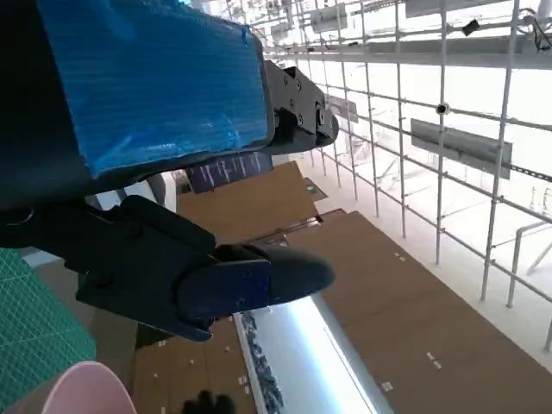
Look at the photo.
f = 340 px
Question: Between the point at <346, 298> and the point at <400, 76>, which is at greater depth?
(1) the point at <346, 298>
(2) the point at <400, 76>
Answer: (2) the point at <400, 76>

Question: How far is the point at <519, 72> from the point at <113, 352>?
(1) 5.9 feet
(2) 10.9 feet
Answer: (2) 10.9 feet

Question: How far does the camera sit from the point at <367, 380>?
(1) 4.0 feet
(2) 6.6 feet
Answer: (2) 6.6 feet

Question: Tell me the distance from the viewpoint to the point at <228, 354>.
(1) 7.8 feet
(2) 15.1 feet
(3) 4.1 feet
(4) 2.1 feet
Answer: (1) 7.8 feet

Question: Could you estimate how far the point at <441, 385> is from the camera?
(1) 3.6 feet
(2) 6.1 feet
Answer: (2) 6.1 feet

